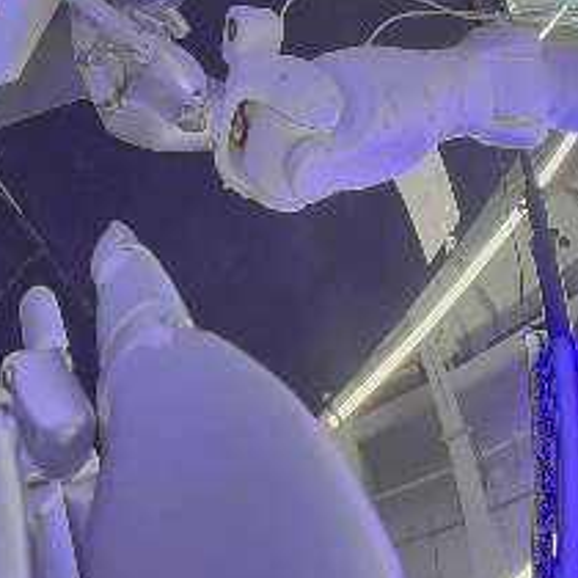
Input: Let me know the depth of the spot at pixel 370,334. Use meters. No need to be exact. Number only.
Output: 1.4
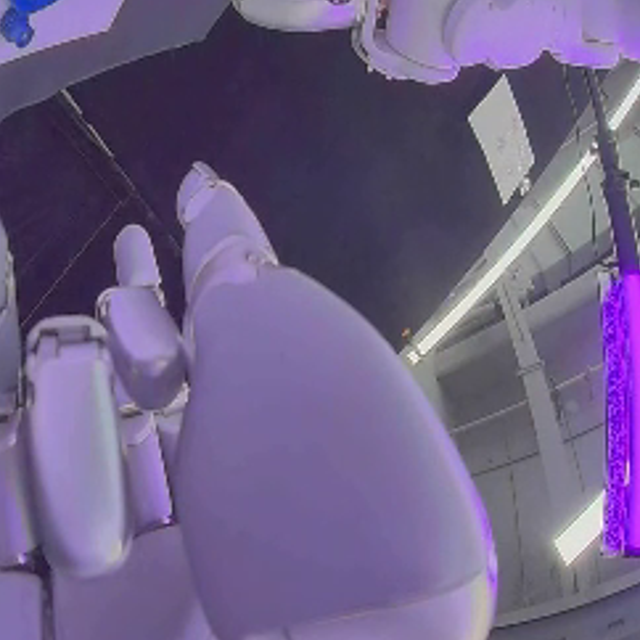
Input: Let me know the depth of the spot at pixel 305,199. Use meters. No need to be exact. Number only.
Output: 1.1
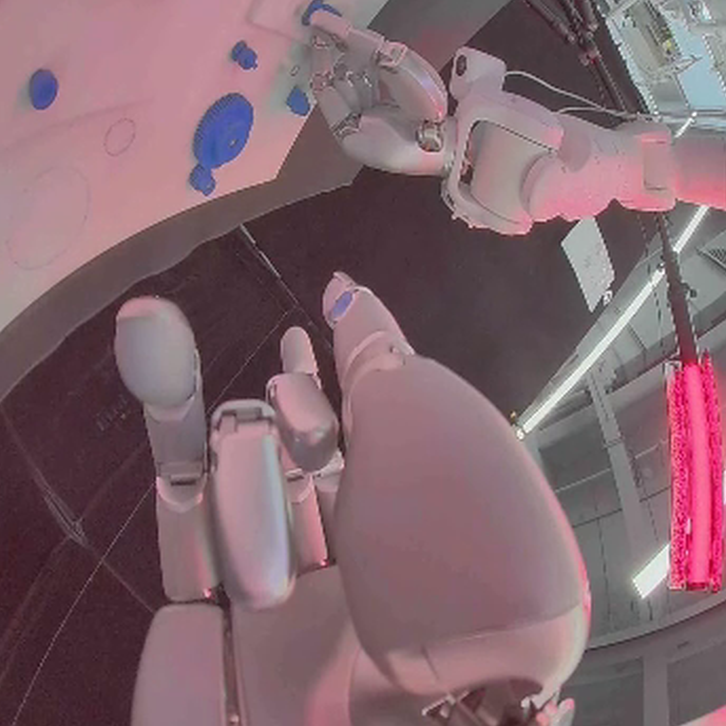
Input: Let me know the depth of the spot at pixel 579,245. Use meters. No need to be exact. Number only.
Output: 1.0
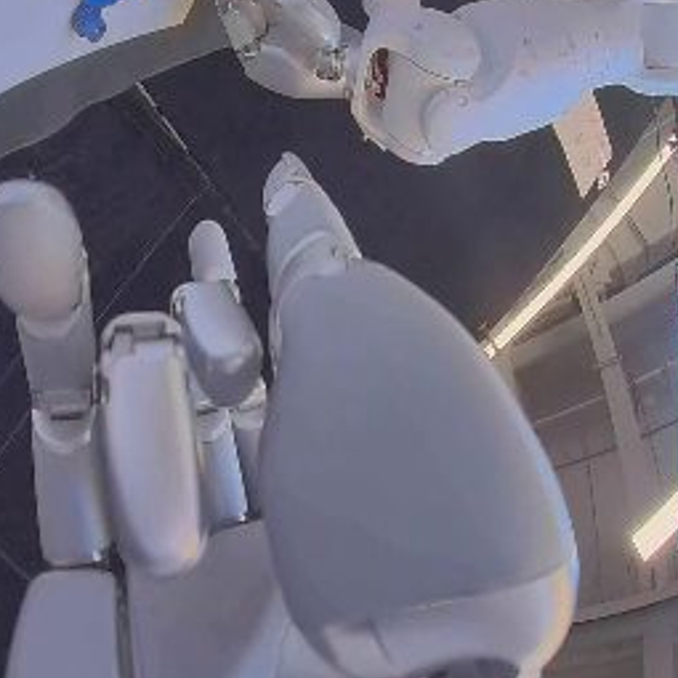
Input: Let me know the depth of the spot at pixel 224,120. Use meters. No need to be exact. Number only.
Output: 0.9
